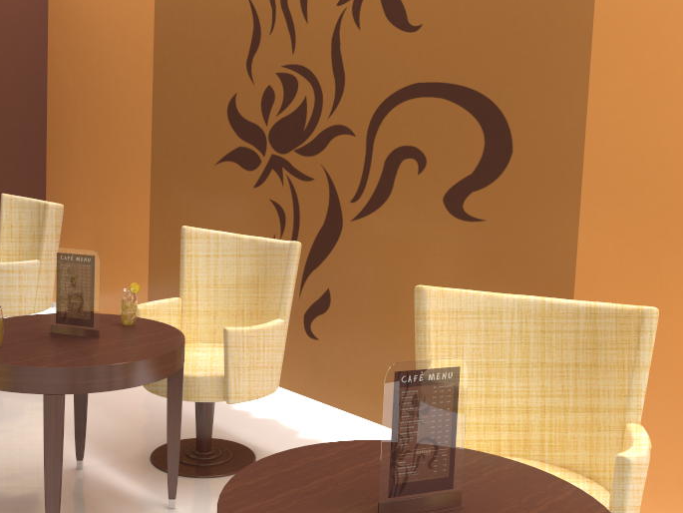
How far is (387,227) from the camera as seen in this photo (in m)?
4.21

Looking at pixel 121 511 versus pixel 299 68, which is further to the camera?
pixel 299 68

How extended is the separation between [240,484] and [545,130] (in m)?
2.10

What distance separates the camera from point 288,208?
4.71 m

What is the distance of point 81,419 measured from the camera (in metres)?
3.77

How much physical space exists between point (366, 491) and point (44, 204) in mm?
4091

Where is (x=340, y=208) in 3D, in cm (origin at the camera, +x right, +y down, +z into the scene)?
(-1, -24, 443)

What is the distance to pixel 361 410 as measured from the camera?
174 inches

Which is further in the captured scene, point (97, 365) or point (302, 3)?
point (302, 3)

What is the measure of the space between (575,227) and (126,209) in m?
3.39

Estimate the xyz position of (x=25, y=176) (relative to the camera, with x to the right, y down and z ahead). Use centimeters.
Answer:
(-242, -61, 663)

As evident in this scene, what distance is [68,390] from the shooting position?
2937 millimetres

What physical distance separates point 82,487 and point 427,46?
2.41 metres

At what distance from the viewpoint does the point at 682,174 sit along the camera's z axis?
318 centimetres

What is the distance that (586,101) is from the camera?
11.2 ft

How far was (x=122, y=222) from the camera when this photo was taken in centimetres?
597

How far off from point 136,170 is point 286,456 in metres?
3.91

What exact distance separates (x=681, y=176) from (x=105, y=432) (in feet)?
9.29

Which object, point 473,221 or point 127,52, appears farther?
point 127,52

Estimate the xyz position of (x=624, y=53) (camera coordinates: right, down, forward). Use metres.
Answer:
(1.04, -0.75, 3.30)

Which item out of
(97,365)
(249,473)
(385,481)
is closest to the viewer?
(385,481)

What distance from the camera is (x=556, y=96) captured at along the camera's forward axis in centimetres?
351

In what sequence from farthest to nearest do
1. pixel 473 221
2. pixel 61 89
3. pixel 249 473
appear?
pixel 61 89 > pixel 473 221 > pixel 249 473
